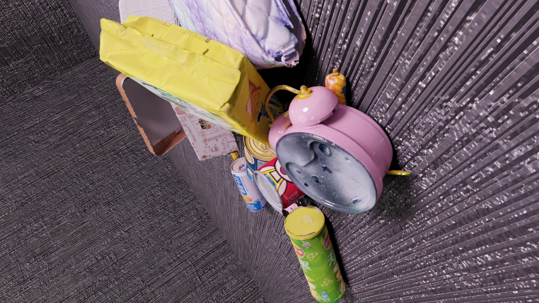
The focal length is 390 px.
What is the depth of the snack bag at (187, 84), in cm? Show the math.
Edges: (100, 42), (269, 116)
Actual size: about 22.3 cm
Apparent size = sqrt((269 - 100)^2 + (116 - 42)^2) = 184 px
Depth = focal length * actual size / apparent size = 390 * 22.3 / 184 = 47.3 cm
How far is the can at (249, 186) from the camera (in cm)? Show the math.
Edges: (234, 160), (259, 210)
Actual size: about 13.3 cm
Apparent size = sqrt((259 - 234)^2 + (210 - 160)^2) = 56 px
Depth = focal length * actual size / apparent size = 390 * 13.3 / 56 = 92.6 cm
